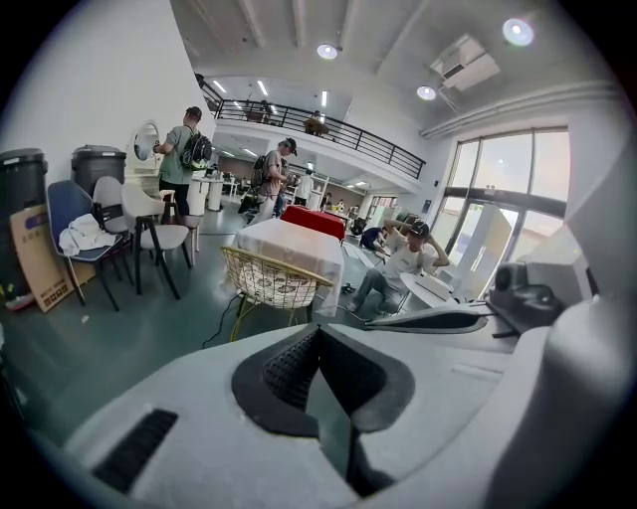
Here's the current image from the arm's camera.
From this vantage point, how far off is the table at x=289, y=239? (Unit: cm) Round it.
91 centimetres
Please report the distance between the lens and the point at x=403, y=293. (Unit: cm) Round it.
136 centimetres
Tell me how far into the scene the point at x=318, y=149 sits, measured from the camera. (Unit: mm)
4073 millimetres
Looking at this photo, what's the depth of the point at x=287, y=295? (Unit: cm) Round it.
69 centimetres
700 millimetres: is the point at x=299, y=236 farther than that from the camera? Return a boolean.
True
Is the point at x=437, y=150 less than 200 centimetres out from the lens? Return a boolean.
False
